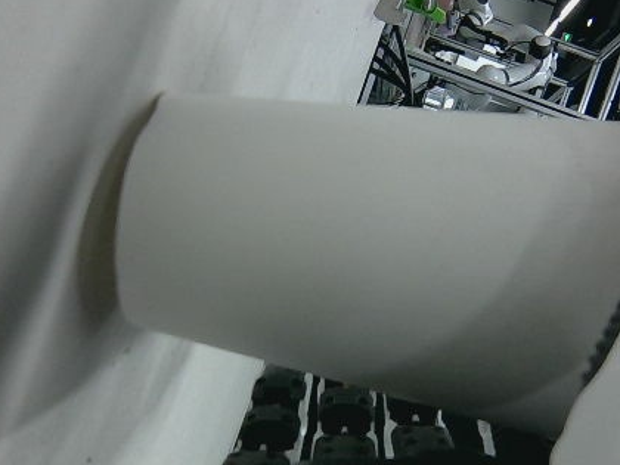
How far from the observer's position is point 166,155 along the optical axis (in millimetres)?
138

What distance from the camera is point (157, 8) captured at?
0.441 feet

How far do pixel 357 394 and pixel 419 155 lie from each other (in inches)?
2.13

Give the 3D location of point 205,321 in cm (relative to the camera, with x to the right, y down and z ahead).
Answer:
(-2.1, 1.8, 14.3)

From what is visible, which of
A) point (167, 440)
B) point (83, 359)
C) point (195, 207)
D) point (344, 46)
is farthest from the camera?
point (344, 46)

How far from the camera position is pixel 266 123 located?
14.0cm

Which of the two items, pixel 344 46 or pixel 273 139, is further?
pixel 344 46

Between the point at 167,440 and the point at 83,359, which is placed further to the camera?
the point at 167,440

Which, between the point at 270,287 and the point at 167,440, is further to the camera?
the point at 167,440

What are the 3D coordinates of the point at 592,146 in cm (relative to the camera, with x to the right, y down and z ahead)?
(5.1, -1.5, 12.1)

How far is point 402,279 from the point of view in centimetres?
12.5

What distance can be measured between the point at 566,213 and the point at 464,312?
25 mm

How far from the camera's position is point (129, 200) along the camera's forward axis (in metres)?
0.14

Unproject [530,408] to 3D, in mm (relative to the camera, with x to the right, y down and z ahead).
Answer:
(41, 32, 122)

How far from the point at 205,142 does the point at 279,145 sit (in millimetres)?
15

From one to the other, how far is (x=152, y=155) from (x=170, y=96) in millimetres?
18

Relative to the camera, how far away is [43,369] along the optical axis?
0.456 ft

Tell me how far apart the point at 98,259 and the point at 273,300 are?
0.133 ft

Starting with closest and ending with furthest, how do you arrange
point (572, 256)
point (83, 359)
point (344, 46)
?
point (572, 256) < point (83, 359) < point (344, 46)

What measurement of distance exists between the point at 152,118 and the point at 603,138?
8.8cm

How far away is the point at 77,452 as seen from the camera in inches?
6.95

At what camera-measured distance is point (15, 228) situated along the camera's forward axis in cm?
11.1

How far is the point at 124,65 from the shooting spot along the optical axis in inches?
5.09
